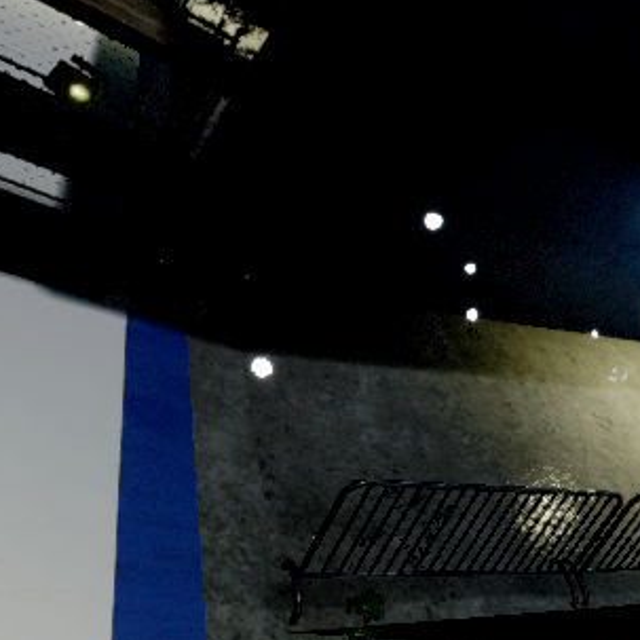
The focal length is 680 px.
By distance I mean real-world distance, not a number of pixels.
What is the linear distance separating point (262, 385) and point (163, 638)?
90.4 inches

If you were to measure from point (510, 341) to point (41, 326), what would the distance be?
4.93 metres

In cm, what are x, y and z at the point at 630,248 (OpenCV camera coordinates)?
(374, -87, 770)

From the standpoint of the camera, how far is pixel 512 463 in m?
6.00

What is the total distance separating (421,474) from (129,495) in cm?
229

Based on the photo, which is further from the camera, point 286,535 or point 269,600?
point 286,535

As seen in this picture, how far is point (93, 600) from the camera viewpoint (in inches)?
149

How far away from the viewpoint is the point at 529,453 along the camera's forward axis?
6.19 metres

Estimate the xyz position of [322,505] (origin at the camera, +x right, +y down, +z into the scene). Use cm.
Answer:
(5, 127, 501)

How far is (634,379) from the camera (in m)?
7.93

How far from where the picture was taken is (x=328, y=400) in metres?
5.92

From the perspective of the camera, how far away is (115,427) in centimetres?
470

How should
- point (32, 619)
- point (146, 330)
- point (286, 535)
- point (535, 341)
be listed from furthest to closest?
1. point (535, 341)
2. point (146, 330)
3. point (286, 535)
4. point (32, 619)

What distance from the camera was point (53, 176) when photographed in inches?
262

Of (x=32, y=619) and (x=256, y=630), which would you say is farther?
(x=256, y=630)

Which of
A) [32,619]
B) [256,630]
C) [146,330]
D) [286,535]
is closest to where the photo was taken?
[32,619]

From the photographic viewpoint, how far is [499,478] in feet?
19.0

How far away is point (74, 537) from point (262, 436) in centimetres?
165

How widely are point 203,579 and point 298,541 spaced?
0.74 meters

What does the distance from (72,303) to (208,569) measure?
232 cm

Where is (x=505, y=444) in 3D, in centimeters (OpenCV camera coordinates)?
(171, 110, 618)

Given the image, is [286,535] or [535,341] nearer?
[286,535]

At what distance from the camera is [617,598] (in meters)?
5.15
